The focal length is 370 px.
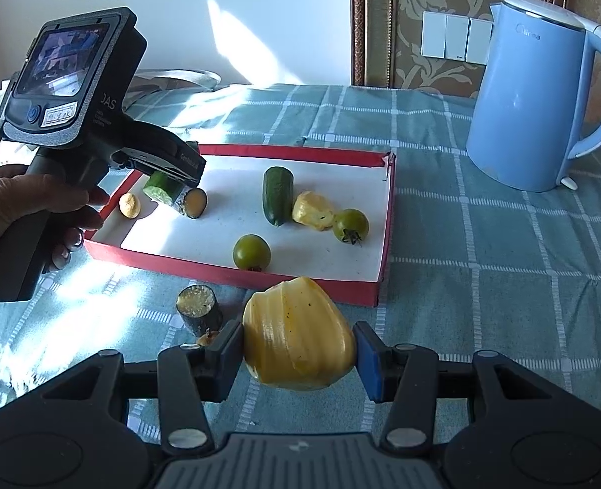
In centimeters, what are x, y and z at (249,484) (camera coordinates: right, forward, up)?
(-0.7, 4.7, -3.5)

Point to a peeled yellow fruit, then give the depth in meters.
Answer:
(299,336), 0.130 meters

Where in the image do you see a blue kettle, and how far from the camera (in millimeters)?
(536, 97), 343 millimeters

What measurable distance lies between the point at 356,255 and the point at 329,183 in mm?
112

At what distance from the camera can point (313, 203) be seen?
0.374m

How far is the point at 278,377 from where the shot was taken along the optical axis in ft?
0.422

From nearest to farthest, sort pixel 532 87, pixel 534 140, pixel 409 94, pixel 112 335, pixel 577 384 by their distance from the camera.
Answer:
pixel 577 384
pixel 112 335
pixel 532 87
pixel 534 140
pixel 409 94

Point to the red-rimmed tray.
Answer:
(381,227)

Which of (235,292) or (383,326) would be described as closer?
(383,326)

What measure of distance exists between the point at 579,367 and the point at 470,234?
18.3 cm

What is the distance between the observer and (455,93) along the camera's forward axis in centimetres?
65.2

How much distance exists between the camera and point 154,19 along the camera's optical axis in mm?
718

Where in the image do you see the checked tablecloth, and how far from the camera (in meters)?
[501,306], 0.308 meters

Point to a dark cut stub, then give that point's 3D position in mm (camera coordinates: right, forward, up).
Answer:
(199,304), at (-83, 296, -49)

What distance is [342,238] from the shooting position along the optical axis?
35.5cm

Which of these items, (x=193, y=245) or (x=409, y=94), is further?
(x=409, y=94)

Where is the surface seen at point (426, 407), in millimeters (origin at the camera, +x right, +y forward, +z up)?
(25, 66, -32)

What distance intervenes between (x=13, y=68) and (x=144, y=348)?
116.0 cm

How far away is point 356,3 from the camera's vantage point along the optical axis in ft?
1.810

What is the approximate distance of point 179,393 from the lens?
0.072 m

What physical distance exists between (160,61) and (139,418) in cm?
83.5

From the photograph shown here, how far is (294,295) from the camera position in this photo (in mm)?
142
